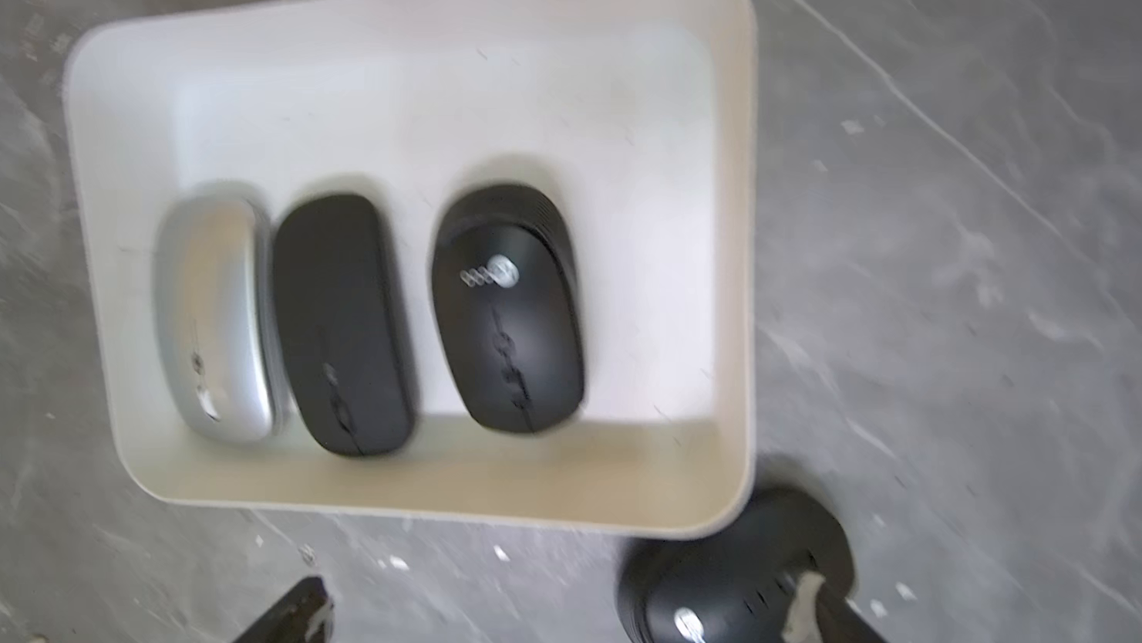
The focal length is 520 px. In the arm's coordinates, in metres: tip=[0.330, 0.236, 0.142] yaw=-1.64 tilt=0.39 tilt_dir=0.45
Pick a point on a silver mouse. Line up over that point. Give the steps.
Silver mouse: at (210, 285)
Spot straight below the gripper: (607, 389)
Offset right in the picture ≈ -0.182 m
Offset up in the picture ≈ 0.040 m
Picture right, in the arm's axes = (cos(yaw), sin(yaw)) = (cos(-1.64), sin(-1.64)) = (-0.069, -0.998)
Picture up, in the arm's axes = (-sin(yaw), cos(yaw)) = (0.998, -0.069)
Move = offset right × picture right + offset up × picture up = -0.182 × (-0.069, -0.998) + 0.040 × (0.998, -0.069) = (0.052, 0.179) m
New position = tip + move = (0.330, 0.236) + (0.052, 0.179) = (0.382, 0.415) m
Length of the move = √(0.052² + 0.179²) = 0.186 m
Lined up to begin with (within 0.02 m)? 0.186 ≥ 0.02, so no
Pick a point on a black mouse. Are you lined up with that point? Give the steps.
Black mouse: at (503, 282)
Spot straight below the gripper: (607, 389)
Offset right in the picture ≈ -0.038 m
Offset up in the picture ≈ 0.045 m
Picture right, in the arm's axes = (cos(yaw), sin(yaw)) = (cos(-1.64), sin(-1.64)) = (-0.069, -0.998)
Picture up, in the arm's axes = (-sin(yaw), cos(yaw)) = (0.998, -0.069)
Move = offset right × picture right + offset up × picture up = -0.038 × (-0.069, -0.998) + 0.045 × (0.998, -0.069) = (0.048, 0.035) m
New position = tip + move = (0.330, 0.236) + (0.048, 0.035) = (0.378, 0.271) m
Length of the move = √(0.048² + 0.035²) = 0.059 m
Lined up (within 0.02 m)? 0.059 ≥ 0.02, so no
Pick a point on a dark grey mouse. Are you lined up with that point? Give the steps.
Dark grey mouse: at (709, 590)
Spot straight below the gripper: (607, 389)
Offset right in the picture ≈ 0.044 m
Offset up in the picture ≈ -0.067 m
Picture right, in the arm's axes = (cos(yaw), sin(yaw)) = (cos(-1.64), sin(-1.64)) = (-0.069, -0.998)
Picture up, in the arm's axes = (-sin(yaw), cos(yaw)) = (0.998, -0.069)
Move = offset right × picture right + offset up × picture up = 0.044 × (-0.069, -0.998) + (-0.067) × (0.998, -0.069) = (-0.070, -0.039) m
New position = tip + move = (0.330, 0.236) + (-0.070, -0.039) = (0.260, 0.197) m
Length of the move = √((-0.070)² + (-0.039)²) = 0.080 m
Lined up (within 0.02 m)? 0.080 ≥ 0.02, so no
